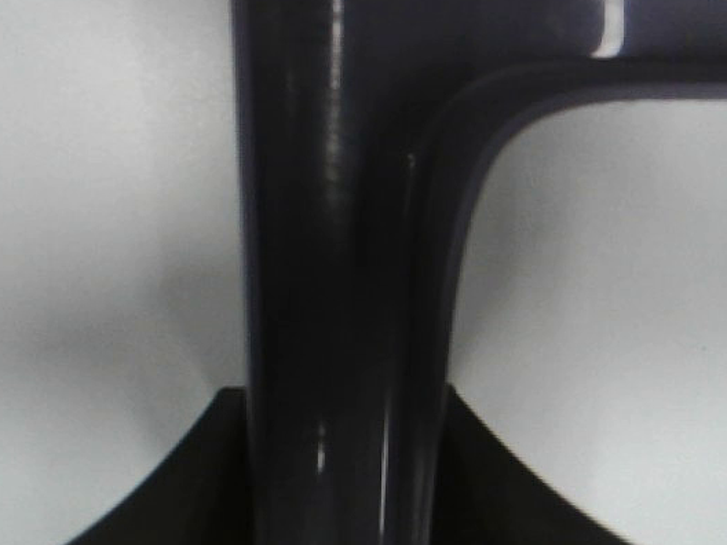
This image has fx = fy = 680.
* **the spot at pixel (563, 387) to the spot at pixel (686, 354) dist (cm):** 2.6
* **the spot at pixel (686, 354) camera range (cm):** 14.7
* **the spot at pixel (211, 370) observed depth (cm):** 13.6
